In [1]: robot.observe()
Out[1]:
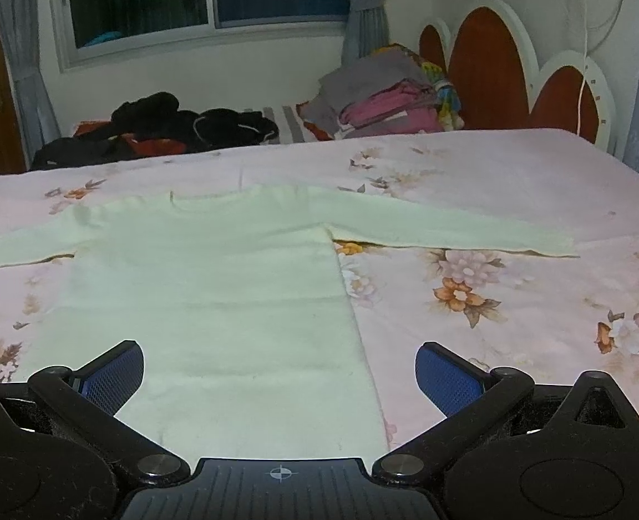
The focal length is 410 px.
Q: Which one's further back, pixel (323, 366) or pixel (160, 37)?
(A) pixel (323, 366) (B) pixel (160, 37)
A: B
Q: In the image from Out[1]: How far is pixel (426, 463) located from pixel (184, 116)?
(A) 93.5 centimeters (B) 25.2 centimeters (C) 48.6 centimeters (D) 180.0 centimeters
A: D
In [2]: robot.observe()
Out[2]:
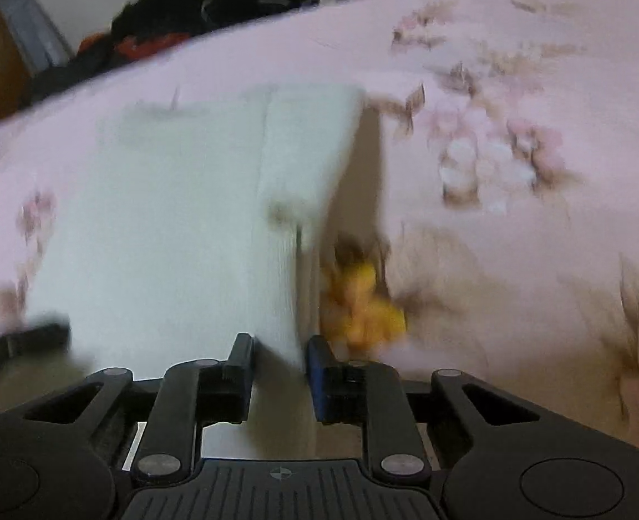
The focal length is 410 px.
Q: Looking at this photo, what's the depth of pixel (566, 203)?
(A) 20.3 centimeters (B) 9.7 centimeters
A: A
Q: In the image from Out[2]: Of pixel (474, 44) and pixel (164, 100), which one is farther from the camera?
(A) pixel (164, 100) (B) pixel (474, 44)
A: A
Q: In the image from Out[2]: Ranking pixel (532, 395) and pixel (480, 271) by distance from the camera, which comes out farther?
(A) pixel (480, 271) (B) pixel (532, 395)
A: A
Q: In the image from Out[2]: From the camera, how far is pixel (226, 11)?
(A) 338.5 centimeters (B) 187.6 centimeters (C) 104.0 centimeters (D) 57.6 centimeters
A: C
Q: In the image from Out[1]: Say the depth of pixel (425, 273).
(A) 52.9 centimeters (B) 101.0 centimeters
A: A
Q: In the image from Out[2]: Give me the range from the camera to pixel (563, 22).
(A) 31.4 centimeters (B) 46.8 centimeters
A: A
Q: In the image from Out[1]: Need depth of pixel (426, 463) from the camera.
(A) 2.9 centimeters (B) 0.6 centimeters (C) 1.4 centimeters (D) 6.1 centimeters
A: D
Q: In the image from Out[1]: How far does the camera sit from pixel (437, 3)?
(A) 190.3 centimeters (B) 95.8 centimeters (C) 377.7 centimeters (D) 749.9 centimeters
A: A
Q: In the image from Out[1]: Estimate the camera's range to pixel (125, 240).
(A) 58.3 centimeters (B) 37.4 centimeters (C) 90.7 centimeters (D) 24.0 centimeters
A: A
